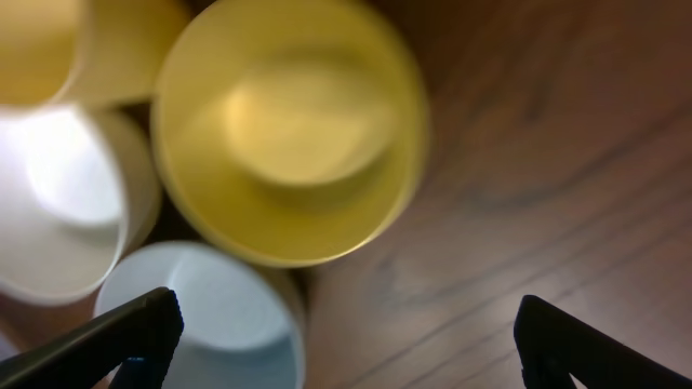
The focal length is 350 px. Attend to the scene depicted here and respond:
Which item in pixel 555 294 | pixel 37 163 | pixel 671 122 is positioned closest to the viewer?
pixel 671 122

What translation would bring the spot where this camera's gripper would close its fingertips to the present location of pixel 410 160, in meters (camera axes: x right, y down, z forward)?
(0.035, -0.052, 0.085)

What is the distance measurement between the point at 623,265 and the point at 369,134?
0.147 metres

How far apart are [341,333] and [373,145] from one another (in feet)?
0.388

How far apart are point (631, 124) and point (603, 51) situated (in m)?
0.037

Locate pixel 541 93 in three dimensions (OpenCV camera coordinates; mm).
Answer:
(95, -48, 168)

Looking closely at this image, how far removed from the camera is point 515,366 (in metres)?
0.202

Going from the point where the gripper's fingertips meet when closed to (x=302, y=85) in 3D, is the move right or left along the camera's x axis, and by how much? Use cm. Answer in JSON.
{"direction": "left", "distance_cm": 2.1}

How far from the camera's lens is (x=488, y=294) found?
0.195m

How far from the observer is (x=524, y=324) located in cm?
9.1

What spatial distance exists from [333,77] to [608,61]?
5.07 inches

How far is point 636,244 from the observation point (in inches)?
6.91

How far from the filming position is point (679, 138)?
16.2 centimetres

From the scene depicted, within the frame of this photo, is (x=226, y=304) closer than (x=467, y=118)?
No

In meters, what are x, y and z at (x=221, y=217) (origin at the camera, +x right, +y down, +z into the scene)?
(-0.060, 0.012, 0.173)

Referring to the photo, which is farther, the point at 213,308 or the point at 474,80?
the point at 213,308

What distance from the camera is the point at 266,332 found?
0.743ft

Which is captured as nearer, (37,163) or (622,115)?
(622,115)

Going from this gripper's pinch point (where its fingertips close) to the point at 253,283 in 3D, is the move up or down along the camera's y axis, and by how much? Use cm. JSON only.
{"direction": "down", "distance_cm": 2.1}

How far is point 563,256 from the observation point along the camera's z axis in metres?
0.183

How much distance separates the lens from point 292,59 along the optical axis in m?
0.181

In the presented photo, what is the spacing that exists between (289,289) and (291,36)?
0.138 m

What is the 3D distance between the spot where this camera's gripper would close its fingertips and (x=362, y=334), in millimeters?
131

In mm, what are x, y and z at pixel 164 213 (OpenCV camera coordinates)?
(-112, 13, 220)

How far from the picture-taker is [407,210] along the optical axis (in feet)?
0.630

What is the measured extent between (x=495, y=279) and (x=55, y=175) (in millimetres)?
278

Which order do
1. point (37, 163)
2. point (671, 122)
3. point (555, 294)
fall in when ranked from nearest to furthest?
1. point (671, 122)
2. point (555, 294)
3. point (37, 163)
